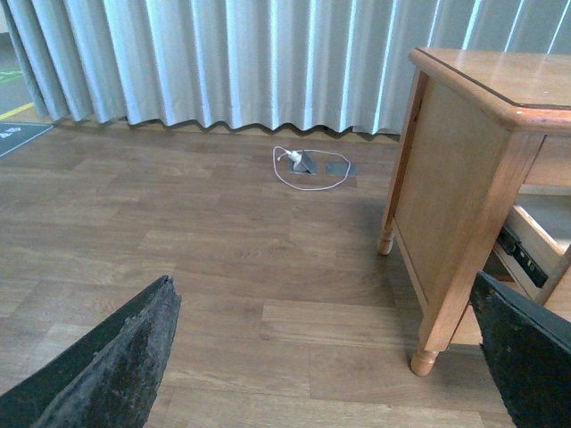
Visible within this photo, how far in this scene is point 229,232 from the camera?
3.476 feet

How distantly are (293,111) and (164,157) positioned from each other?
64.1cm

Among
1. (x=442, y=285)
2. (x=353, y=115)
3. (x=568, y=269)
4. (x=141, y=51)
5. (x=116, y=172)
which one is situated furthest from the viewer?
(x=353, y=115)

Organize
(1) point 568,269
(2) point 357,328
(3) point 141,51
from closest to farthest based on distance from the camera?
(1) point 568,269 < (2) point 357,328 < (3) point 141,51

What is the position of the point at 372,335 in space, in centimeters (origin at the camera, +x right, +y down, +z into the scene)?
(18.5, 24.8, 75.6)

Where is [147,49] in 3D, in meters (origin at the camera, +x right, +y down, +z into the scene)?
(-0.598, -0.738, 1.535)

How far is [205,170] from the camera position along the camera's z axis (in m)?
1.40

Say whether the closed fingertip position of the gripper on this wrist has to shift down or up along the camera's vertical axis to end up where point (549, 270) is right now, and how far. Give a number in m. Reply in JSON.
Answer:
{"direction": "down", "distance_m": 0.039}

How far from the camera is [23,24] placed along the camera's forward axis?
147.9cm

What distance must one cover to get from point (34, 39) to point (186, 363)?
5.298ft

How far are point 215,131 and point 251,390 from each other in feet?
4.51

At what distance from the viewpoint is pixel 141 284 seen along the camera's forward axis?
0.86m

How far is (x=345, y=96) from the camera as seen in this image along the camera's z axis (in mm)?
1632

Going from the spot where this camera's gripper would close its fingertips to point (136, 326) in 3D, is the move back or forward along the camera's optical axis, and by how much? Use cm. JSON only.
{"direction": "back", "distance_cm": 2.6}

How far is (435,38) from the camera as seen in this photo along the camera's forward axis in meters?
1.50

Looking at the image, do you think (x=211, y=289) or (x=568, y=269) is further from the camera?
(x=211, y=289)

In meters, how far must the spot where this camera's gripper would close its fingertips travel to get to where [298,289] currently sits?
0.78

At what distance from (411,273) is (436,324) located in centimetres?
17.0

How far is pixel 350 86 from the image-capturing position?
1.64 metres

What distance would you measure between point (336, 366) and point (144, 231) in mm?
678

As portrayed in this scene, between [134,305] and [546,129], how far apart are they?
43.9cm

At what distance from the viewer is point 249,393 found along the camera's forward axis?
63.8cm

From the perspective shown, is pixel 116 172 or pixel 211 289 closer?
pixel 211 289

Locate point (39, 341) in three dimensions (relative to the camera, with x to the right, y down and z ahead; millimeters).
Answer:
(-502, 249, 720)

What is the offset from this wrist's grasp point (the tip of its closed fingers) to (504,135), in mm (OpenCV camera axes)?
(236, -113, 295)

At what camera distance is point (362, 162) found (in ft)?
4.96

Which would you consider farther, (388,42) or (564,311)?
(388,42)
